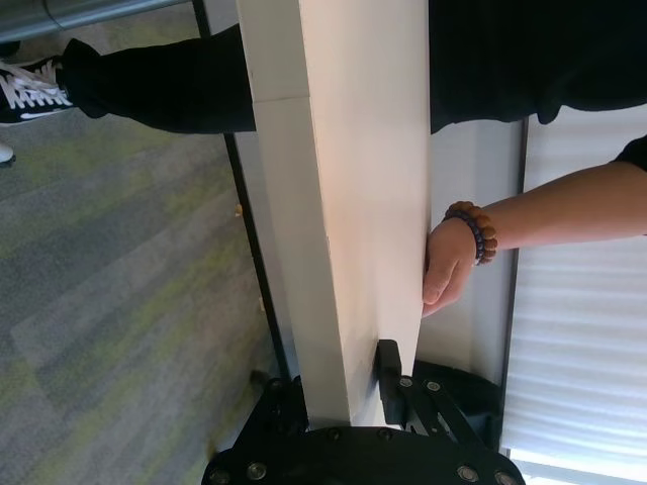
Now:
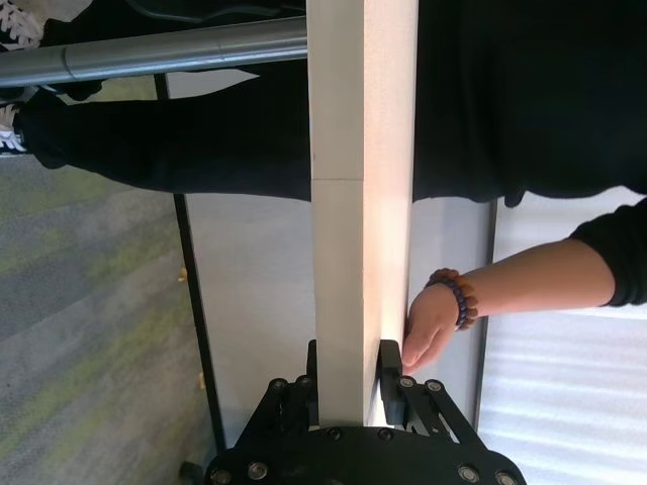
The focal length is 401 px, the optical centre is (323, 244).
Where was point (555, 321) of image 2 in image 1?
hidden
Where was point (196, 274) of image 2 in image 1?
[250, 209]
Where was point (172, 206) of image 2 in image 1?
[224, 148]
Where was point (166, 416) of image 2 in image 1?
[235, 332]
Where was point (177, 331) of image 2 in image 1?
[238, 261]
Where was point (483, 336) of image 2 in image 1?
[516, 251]
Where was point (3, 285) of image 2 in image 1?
[107, 218]
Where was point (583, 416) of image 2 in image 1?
[611, 320]
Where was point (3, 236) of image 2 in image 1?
[102, 179]
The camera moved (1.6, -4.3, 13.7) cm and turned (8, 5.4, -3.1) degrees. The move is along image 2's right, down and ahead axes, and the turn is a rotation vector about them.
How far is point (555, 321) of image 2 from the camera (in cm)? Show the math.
In image 1: hidden, so can't triangulate
Depth ≈ 115.4 cm
